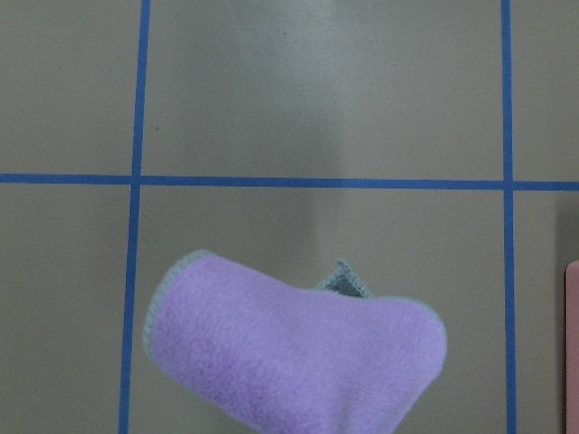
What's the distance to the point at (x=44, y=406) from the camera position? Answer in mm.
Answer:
Close to 480 millimetres.
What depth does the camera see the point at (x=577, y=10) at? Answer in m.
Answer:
I'd say 0.506 metres.
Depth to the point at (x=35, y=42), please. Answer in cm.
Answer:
Depth: 51.0 centimetres.
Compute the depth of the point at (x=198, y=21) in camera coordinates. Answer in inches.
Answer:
About 20.1 inches.
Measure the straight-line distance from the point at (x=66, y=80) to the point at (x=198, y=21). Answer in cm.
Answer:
Somewhere around 15.8 centimetres.
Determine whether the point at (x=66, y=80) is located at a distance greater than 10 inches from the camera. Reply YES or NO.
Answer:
YES
